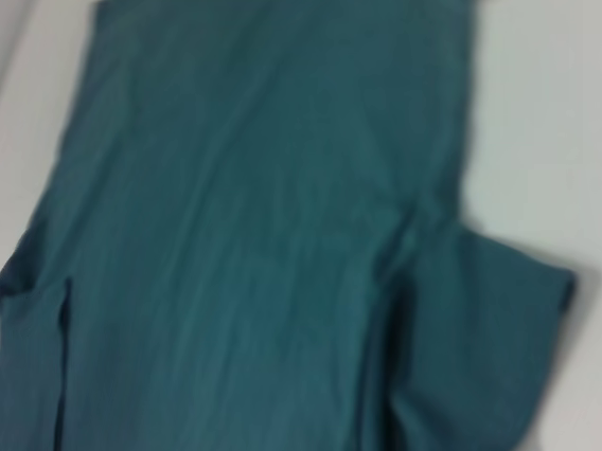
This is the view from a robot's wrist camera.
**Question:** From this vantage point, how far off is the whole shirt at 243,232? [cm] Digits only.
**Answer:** 47.0

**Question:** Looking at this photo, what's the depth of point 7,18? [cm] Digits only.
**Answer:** 104.9

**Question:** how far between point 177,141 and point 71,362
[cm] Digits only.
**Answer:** 21.6

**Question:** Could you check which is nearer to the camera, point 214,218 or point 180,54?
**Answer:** point 214,218

